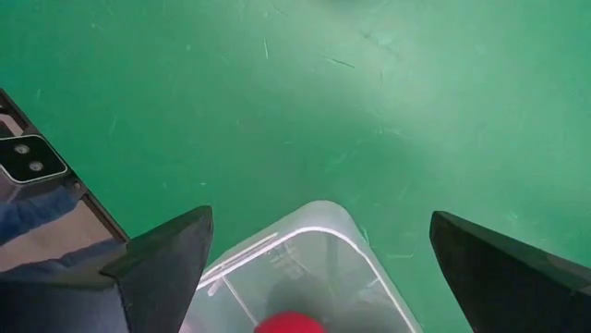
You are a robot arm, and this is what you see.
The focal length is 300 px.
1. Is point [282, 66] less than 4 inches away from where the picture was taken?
no
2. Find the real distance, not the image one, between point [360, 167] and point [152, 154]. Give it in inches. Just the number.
6.8
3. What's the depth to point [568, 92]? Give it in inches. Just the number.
7.6
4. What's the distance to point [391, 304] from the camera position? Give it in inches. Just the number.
9.4
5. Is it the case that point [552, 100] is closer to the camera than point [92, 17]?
yes
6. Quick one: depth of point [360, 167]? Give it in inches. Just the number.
8.9
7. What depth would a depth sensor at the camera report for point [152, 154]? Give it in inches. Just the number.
10.0
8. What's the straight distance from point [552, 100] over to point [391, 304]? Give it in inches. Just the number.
7.3
